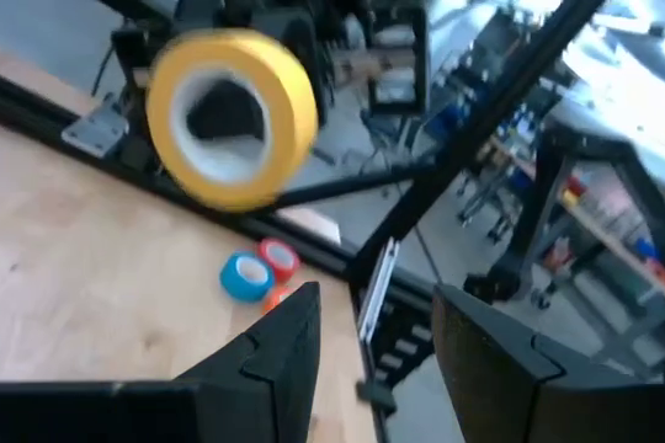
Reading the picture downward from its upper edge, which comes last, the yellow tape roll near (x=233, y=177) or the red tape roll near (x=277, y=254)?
the red tape roll

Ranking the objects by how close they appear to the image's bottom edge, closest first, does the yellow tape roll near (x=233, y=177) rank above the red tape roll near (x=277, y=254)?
no

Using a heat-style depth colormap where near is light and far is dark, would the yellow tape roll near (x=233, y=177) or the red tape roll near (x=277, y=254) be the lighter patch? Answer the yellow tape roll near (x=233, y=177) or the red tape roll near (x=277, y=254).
the yellow tape roll

